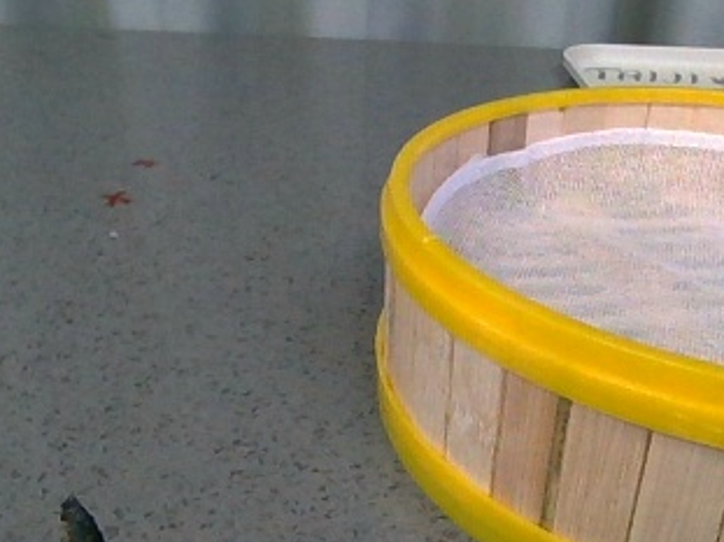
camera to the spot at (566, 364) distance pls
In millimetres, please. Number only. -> 185
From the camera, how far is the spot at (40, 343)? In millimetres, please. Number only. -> 309
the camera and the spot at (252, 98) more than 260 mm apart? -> yes
